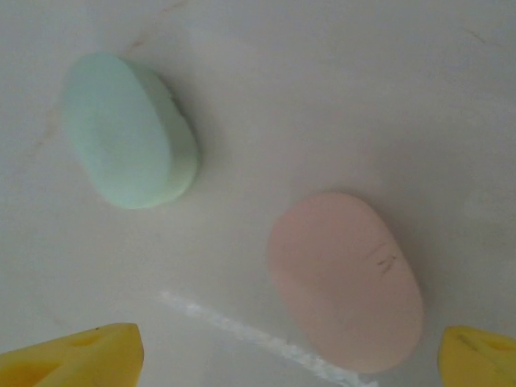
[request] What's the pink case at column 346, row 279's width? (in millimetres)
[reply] 41 mm
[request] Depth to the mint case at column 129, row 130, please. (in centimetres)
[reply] 12.5 cm
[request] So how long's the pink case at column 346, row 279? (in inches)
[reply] 2.3 in
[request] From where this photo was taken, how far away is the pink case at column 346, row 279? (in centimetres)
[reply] 11.1 cm
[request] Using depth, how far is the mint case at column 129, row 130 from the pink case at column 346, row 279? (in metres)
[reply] 0.090 m
